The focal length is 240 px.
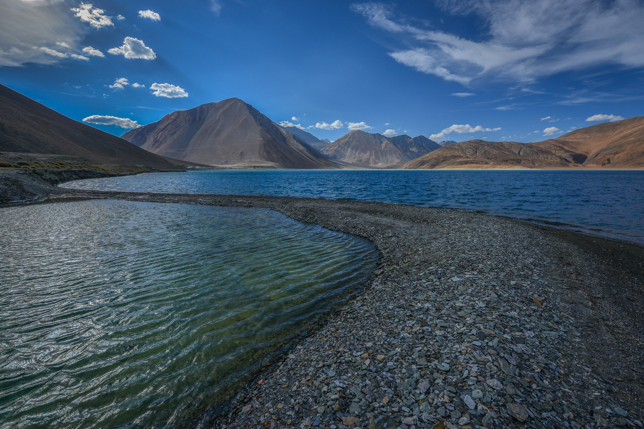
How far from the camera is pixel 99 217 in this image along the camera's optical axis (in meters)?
20.8

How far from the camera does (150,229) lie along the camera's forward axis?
17.7 meters

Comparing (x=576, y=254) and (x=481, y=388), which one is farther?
(x=576, y=254)

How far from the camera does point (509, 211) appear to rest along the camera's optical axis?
27.1m

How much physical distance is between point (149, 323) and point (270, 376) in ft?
15.0

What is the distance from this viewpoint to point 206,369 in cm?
607

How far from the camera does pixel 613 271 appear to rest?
11148mm

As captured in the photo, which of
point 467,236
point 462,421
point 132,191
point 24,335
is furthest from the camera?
point 132,191

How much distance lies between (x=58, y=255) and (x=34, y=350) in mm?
8539

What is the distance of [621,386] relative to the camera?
4.89m

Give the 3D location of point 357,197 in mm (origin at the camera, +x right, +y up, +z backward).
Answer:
(6029, 2898, -40250)

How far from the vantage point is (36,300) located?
27.6 feet

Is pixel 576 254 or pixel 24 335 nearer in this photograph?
pixel 24 335

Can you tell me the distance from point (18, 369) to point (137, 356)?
2409 millimetres

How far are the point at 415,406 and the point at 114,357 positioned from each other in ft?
23.9

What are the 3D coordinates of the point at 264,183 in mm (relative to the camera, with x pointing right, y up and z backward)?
(-17828, 9753, -75062)

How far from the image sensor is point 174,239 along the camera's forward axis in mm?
15578

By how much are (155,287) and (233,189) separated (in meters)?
47.3

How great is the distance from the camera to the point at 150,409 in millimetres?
4965

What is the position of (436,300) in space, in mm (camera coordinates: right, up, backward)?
(3877, -2906, -8148)

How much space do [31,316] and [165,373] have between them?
5.61 meters

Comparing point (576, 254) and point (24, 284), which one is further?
point (576, 254)

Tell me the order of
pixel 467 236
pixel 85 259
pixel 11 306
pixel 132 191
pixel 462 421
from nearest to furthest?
pixel 462 421 < pixel 11 306 < pixel 85 259 < pixel 467 236 < pixel 132 191
